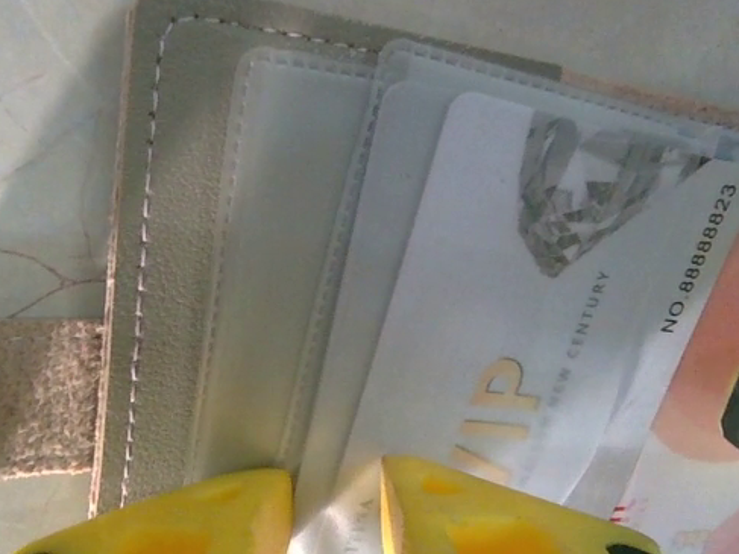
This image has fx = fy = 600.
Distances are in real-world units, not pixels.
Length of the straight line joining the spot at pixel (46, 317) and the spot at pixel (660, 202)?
The segment joining the spot at pixel (46, 317) and the spot at pixel (660, 202) has a length of 0.091 meters.

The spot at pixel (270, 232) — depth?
The range from the camera to the spot at pixel (270, 232) is 0.077 meters.

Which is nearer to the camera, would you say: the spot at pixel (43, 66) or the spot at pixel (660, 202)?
Between the spot at pixel (43, 66) and the spot at pixel (660, 202), the one that comes first in depth is the spot at pixel (43, 66).

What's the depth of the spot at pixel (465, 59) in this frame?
The distance between the lens and the spot at pixel (465, 59) is 0.081 meters.

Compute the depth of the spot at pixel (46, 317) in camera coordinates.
Measured from the camera, the spot at pixel (46, 317) is 0.071 meters away.

